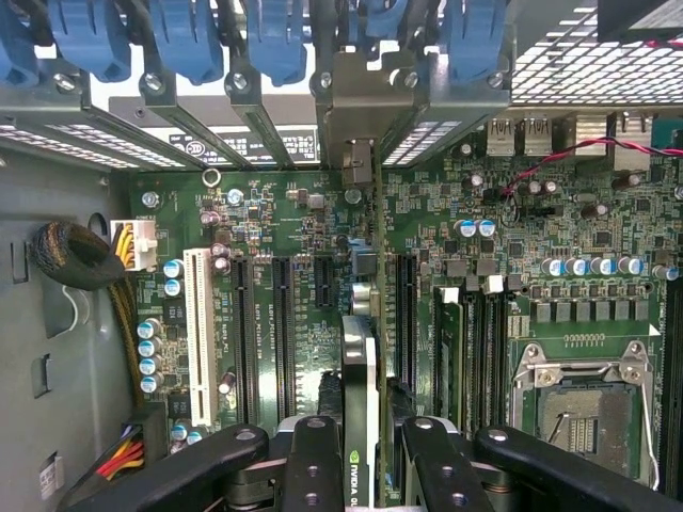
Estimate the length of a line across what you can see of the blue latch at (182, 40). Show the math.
Actual span ≈ 1.3 cm
Edges: (157, 47), (217, 31)
Apparent span = √((217 − 157)² + (47 − 31)²) = 62 px
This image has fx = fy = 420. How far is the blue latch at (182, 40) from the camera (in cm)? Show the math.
Depth = focal length × actual span ÷ apparent span = 420 × 1.3 ÷ 62 = 8.8 cm
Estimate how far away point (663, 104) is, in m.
0.177
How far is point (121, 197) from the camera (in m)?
0.206
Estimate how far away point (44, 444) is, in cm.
15.3
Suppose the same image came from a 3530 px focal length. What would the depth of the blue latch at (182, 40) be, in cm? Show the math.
Depth = focal length × actual span ÷ apparent span = 3530 × 1.3 ÷ 62 = 74.0 cm
